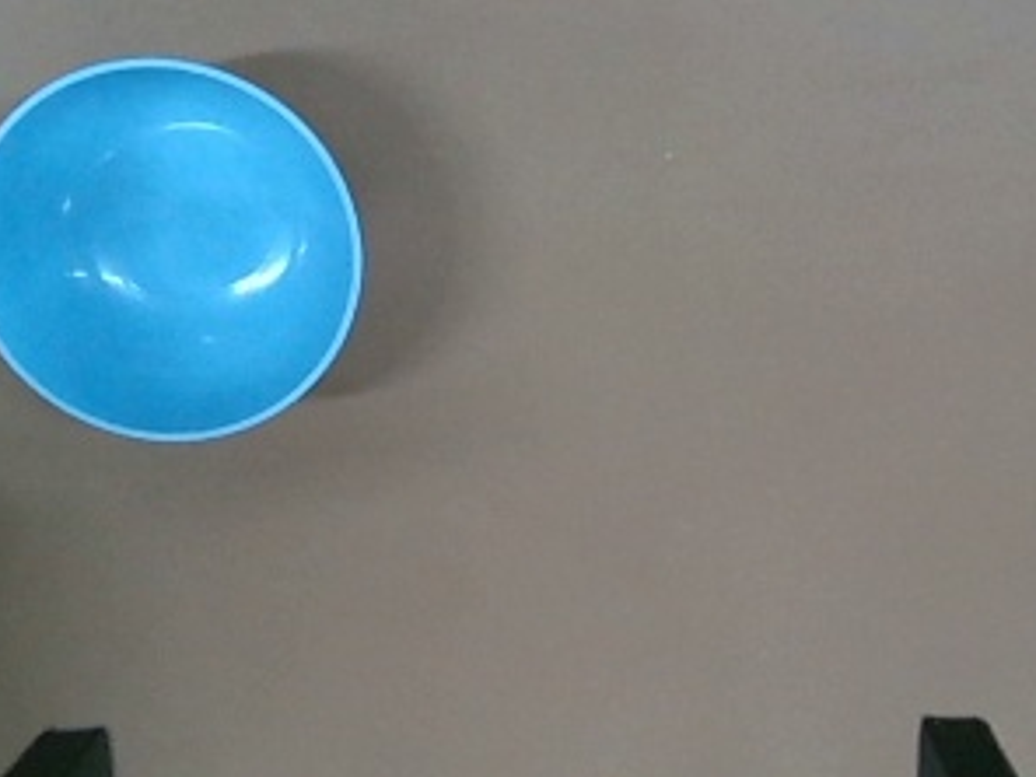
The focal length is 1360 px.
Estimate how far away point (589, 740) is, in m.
0.576
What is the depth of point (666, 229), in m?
0.524
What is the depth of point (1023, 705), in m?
0.583
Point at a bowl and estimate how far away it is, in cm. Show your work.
Location: (162, 253)
Edges: (162, 61), (162, 439)
Apparent size = 439 - 61 = 378 px
Physical size ~ 13.3 cm
Depth = focal length * physical size / apparent size = 1360 * 13.3 / 378 = 47.9 cm
